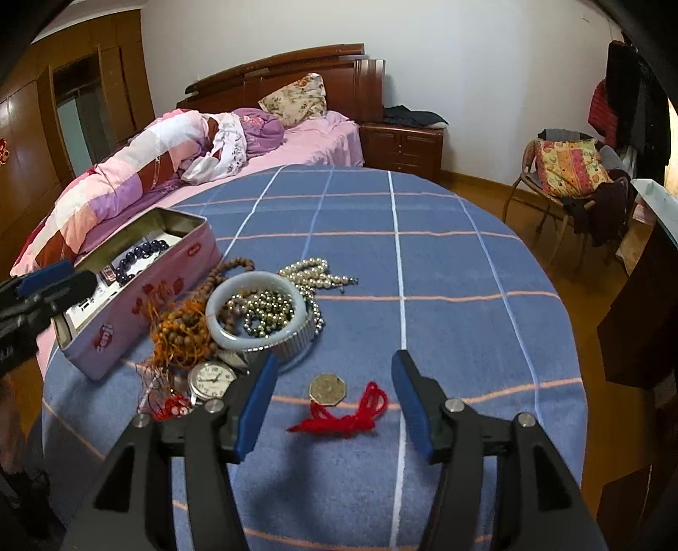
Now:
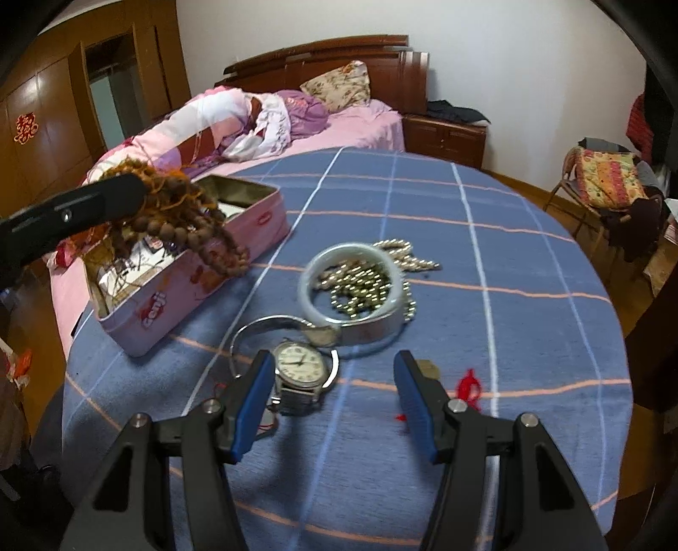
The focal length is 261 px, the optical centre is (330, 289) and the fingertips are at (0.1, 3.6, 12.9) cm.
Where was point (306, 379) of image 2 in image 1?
[219, 395]
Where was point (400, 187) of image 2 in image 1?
[331, 203]
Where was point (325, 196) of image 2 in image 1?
[257, 219]
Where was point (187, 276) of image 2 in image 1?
[129, 308]
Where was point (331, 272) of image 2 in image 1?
[248, 296]
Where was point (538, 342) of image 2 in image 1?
[460, 348]
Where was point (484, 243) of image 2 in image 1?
[409, 251]
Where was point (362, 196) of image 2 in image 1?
[291, 216]
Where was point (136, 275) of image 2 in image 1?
[94, 307]
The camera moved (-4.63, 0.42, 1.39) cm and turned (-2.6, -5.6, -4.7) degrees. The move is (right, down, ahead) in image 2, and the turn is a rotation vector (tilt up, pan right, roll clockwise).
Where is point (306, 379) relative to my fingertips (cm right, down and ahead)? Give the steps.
Same point in image 1: (219, 395)
Lens distortion: too large to triangulate
Depth by eye ~ 13.7 cm
Right of the camera ~ -1.3 cm
Down from the camera ~ 4.9 cm
From the fingertips = (right, down, depth) - fingertips = (-1.3, 4.9, 13.7) - (0.1, 3.6, 12.9) = (-1.4, 1.3, 0.8) cm
Would the fingertips close on that exact spot? maybe
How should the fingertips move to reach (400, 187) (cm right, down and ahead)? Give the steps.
Same point in image 1: (331, 203)
Lens distortion: too large to triangulate
Depth by eye ~ 29.8 cm
Right of the camera ~ 8.7 cm
Down from the camera ~ -12.8 cm
From the fingertips = (right, down, depth) - fingertips = (8.7, -12.8, 29.8) - (0.1, 3.6, 12.9) = (8.6, -16.4, 16.9) cm
Would the fingertips close on that exact spot? no
